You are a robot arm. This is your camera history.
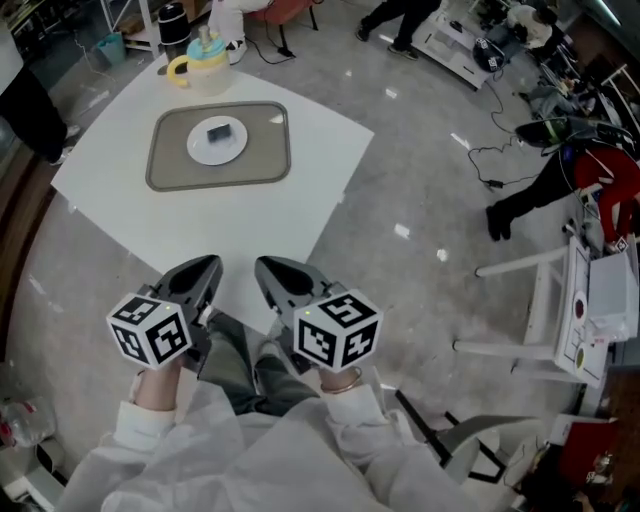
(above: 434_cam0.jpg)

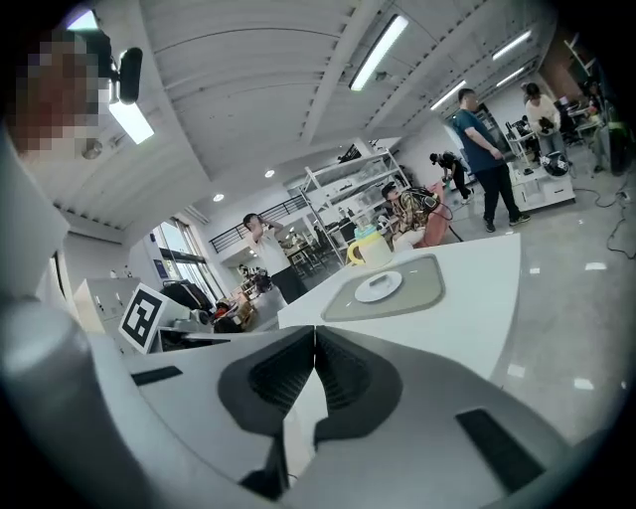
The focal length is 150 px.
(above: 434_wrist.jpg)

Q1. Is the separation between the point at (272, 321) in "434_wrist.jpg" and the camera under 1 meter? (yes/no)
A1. No.

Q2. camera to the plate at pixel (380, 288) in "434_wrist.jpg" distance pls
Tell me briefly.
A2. The plate at pixel (380, 288) in "434_wrist.jpg" sits about 0.40 meters away.

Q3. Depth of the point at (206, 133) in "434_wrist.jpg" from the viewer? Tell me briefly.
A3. Roughly 1.37 meters from the viewpoint.

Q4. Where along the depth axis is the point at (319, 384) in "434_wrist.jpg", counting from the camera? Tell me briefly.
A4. Looks like 0.22 meters.

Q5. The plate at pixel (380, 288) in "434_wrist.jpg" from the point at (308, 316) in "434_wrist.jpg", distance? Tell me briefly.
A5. roughly 0.29 meters

